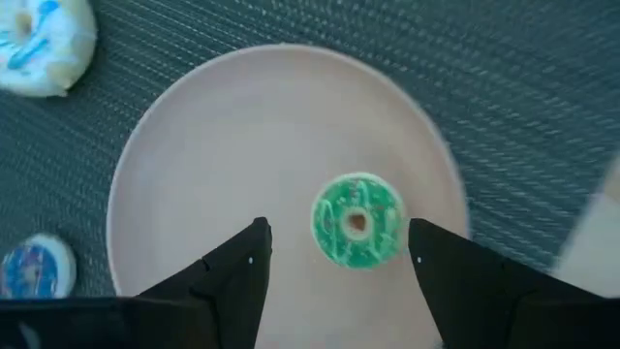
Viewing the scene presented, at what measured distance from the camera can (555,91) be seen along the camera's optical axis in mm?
164

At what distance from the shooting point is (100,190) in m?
0.217

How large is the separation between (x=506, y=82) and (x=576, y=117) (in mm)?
39

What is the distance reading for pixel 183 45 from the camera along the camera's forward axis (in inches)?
8.22

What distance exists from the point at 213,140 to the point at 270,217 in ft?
0.197

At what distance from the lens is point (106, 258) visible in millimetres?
214

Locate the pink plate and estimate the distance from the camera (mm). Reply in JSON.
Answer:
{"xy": [243, 145], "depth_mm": 191}

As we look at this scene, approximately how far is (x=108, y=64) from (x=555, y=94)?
281mm

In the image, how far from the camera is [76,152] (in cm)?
22.3

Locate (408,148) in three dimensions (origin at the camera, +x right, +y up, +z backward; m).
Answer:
(0.050, 0.014, -0.160)

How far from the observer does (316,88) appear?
0.173 metres

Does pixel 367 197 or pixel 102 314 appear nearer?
pixel 102 314

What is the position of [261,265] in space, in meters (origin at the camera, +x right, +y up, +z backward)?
(-0.014, -0.025, -0.088)

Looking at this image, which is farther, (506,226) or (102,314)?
(506,226)

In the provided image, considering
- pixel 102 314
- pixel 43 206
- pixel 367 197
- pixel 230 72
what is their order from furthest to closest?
1. pixel 43 206
2. pixel 230 72
3. pixel 367 197
4. pixel 102 314

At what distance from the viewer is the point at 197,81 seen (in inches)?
7.10

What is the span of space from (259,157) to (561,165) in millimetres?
164

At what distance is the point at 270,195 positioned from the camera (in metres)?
0.186

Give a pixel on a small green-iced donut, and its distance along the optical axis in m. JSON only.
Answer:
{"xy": [357, 220], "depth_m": 0.162}
